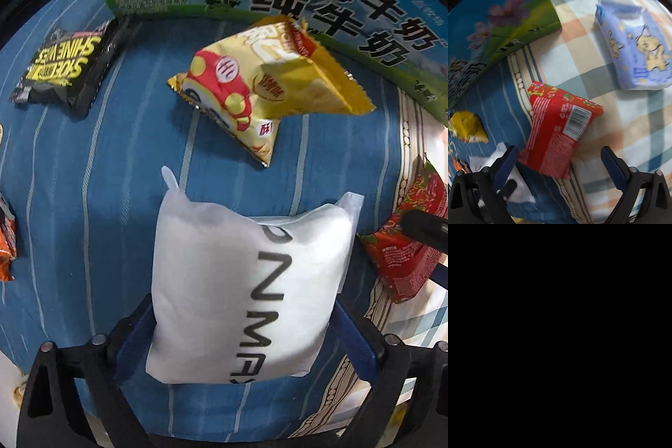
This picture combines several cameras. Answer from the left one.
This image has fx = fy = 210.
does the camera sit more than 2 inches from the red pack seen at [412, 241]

Yep.

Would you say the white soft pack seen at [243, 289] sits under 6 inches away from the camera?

Yep.

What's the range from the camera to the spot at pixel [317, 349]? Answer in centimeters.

8.9 centimeters.

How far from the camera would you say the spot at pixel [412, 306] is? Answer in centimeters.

12.9 centimeters.

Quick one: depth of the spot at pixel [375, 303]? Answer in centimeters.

12.7 centimeters.

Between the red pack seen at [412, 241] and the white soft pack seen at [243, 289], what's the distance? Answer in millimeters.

116 millimeters.

